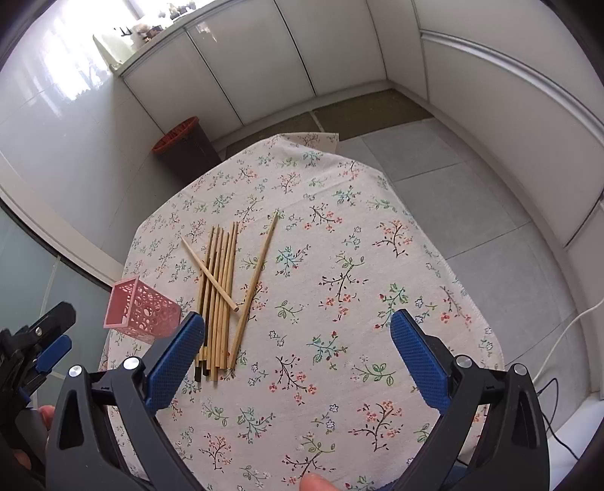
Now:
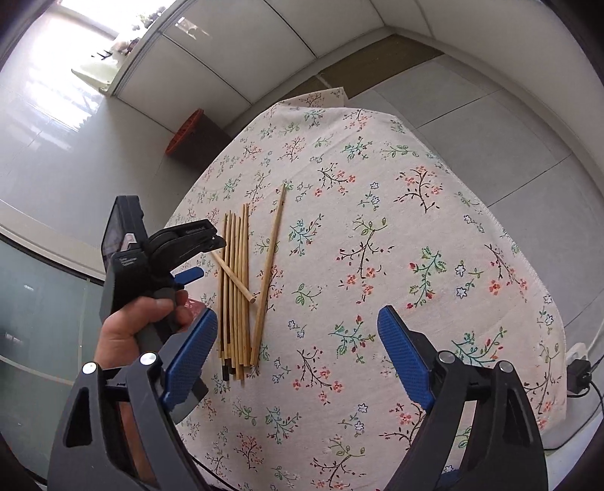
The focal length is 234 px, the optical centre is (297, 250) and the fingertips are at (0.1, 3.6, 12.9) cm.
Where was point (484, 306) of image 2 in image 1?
[436, 331]
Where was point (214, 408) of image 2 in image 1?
[180, 408]
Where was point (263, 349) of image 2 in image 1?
[241, 354]
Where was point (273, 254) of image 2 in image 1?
[260, 271]
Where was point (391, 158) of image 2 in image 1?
[374, 209]
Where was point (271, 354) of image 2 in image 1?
[249, 359]
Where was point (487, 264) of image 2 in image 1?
[440, 300]
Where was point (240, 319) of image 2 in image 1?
[220, 325]
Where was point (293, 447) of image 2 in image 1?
[265, 446]
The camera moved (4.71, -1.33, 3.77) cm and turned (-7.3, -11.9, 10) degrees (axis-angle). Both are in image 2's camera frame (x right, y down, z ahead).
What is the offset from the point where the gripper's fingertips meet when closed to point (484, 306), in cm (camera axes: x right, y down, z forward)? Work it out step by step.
Match in image 1: (436, 331)
Lens distortion: too large to triangulate
Estimated depth ~ 13.3 cm
Right of the camera ~ 14.4 cm
Down from the camera ~ 4.3 cm
Offset = (right, down, depth) - fingertips = (14.4, 4.3, 13.3) - (0.1, 3.6, 12.9) = (14.3, 0.7, 0.4) cm
Would closing now pinch that exact spot? no
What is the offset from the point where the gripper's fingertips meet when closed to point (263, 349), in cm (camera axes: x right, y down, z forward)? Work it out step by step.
Match in image 1: (241, 354)
Lens distortion: small
Corrected for the turn = (241, 354) rotated by (7.3, 11.9, -10) degrees = (307, 322)
Shift in x = 307 - 263 = 44 px
Pixels from centre = 307 - 297 = 10 px
Depth = (focal length * move right - pixels from centre * move ahead) / shift = (234 * 4.71 - 10 * 3.77) / 44 = (1102.14 - 37.7) / 44 = 1064.44 / 44 = 24.2 cm
Right of the camera ~ -3.8 cm
Down from the camera ~ 11.0 cm
Offset = (right, down, depth) - fingertips = (-3.8, 11.0, 24.2) - (0.1, 3.6, 12.9) = (-3.9, 7.4, 11.3) cm
Would closing now pinch that exact spot? no
